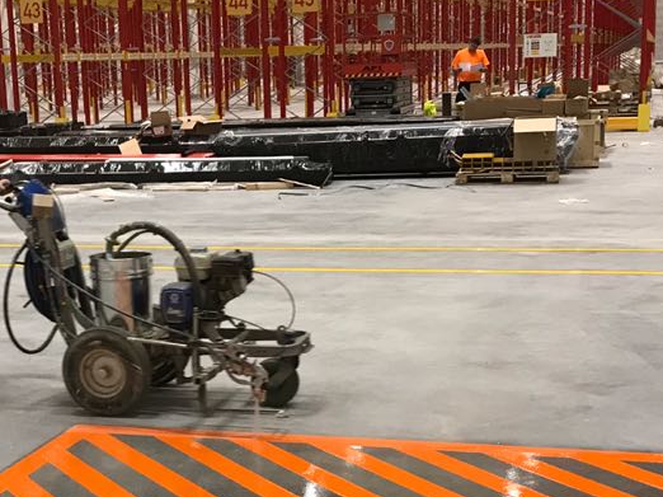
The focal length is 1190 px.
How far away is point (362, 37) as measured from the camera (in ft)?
87.0

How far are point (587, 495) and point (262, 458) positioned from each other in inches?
55.2

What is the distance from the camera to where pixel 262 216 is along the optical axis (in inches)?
521

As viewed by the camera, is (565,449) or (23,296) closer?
(565,449)

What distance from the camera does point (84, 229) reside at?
12.5 m

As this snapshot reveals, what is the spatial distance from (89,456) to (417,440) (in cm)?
149

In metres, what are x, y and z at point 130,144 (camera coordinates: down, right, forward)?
(-1.51, -2.97, 17.56)

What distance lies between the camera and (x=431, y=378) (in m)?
6.41

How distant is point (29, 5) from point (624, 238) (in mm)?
14963

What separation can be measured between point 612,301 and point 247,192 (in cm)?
807

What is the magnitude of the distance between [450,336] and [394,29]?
17992 millimetres

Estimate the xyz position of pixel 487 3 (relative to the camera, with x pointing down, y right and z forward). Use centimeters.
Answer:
(-810, 513, 4147)

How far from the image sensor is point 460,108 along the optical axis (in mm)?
19926

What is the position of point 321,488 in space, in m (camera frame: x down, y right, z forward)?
(0.98, -0.04, 4.79)

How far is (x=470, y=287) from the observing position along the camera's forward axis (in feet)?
29.2

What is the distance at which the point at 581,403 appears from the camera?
19.5 ft

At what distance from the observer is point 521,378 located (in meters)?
6.40

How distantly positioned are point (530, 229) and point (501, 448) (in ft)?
22.2

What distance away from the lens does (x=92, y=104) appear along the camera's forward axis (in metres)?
28.9
